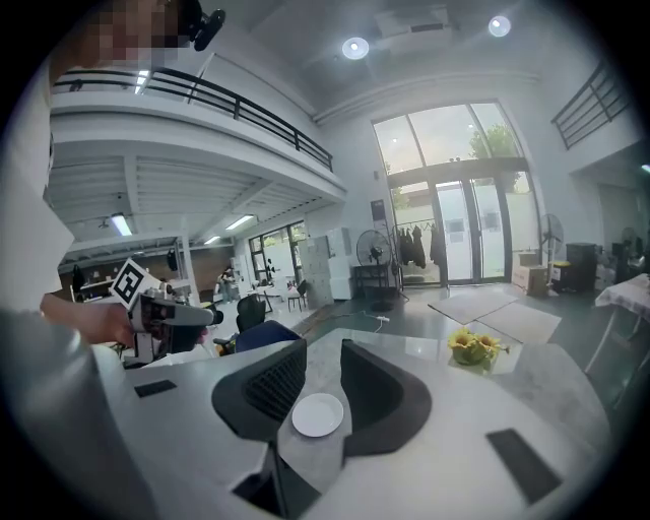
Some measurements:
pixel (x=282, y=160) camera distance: 1.93 m.
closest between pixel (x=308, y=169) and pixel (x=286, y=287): Pixel (x=308, y=169).
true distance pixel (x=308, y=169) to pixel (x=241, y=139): 1.25 m.
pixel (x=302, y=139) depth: 2.74 m.
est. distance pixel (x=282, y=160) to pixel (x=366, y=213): 2.21 m.
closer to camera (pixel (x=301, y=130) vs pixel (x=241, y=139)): Pixel (x=241, y=139).
